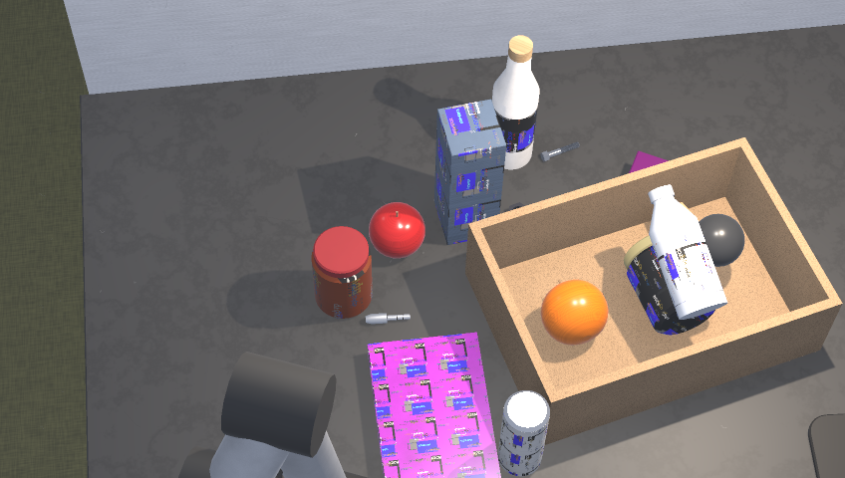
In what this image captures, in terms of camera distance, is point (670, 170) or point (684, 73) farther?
point (684, 73)

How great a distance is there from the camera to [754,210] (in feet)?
6.778

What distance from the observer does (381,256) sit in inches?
82.46

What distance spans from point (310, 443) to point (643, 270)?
0.751m

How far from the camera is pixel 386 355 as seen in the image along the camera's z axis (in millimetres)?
1991

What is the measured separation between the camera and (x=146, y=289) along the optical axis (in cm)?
206.4

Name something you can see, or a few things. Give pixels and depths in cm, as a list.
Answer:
- can (523,432): 182.5 cm
- ball (722,238): 199.1 cm

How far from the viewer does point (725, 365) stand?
195.8 cm

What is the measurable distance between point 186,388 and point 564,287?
484 millimetres

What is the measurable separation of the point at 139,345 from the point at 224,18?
0.541 meters

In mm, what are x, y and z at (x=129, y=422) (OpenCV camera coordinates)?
(-359, 225, 1965)

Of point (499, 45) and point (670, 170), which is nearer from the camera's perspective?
point (670, 170)

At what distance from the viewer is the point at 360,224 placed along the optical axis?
6.955 ft

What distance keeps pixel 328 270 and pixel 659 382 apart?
0.420m

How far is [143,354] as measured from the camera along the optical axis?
79.33 inches

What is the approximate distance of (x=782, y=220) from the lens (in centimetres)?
199.3

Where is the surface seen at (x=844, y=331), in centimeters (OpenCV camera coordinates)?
(53.7, 11.7, 204.5)

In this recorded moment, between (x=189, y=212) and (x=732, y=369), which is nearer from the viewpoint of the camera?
(x=732, y=369)
